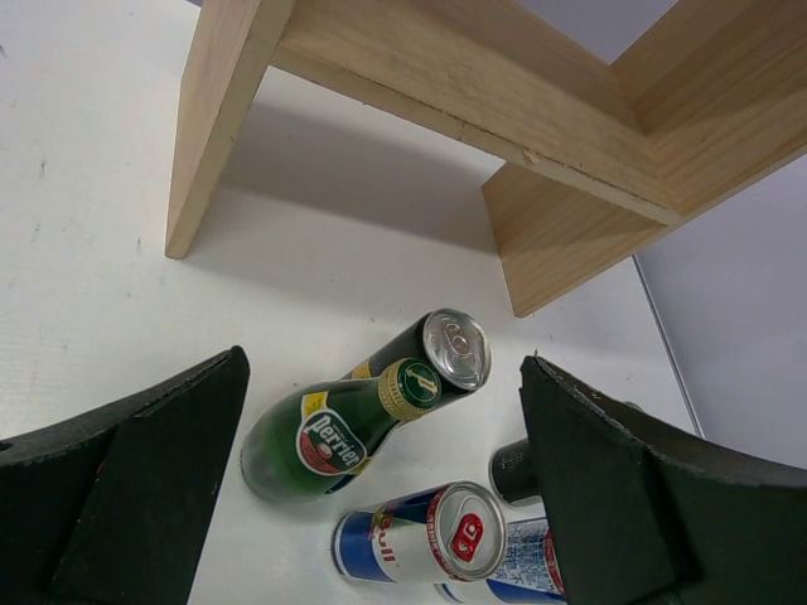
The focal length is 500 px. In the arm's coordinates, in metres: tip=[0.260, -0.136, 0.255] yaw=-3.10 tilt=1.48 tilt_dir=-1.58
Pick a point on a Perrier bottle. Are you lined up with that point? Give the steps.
Perrier bottle: pixel (315, 437)
Going straight down, the gripper lands at: (186, 502)
Gap right in the image ≈ 0.037 m
Gap up in the image ≈ 0.020 m
Image right, in the arm's axes = (cos(yaw), sin(yaw)) = (cos(-3.10), sin(-3.10)) = (-0.999, -0.042)
Image up, in the arm's axes = (-sin(yaw), cos(yaw)) = (0.042, -0.999)
Move = gap right · image right + gap up · image up = 0.037 · (-0.999, -0.042) + 0.020 · (0.042, -0.999) = (-0.036, -0.022) m
Goal = tip + move = (0.260, -0.136) + (-0.036, -0.022) = (0.224, -0.158) m
Distance to move = √((-0.036)² + (-0.022)²) = 0.042 m
Lined up (within 0.02 m)? 0.042 ≥ 0.02, so no
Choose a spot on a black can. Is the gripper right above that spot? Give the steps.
Black can: pixel (513, 482)
Going straight down, the gripper lands at: (186, 502)
Gap right in the image ≈ 0.263 m
Gap up in the image ≈ 0.046 m
Image right, in the arm's axes = (cos(yaw), sin(yaw)) = (cos(-3.10), sin(-3.10)) = (-0.999, -0.042)
Image up, in the arm's axes = (-sin(yaw), cos(yaw)) = (0.042, -0.999)
Move = gap right · image right + gap up · image up = 0.263 · (-0.999, -0.042) + 0.046 · (0.042, -0.999) = (-0.261, -0.057) m
Goal = tip + move = (0.260, -0.136) + (-0.261, -0.057) = (-0.001, -0.193) m
Distance to move = √((-0.261)² + (-0.057)²) = 0.267 m
Lined up (within 0.02 m)? 0.267 ≥ 0.02, so no
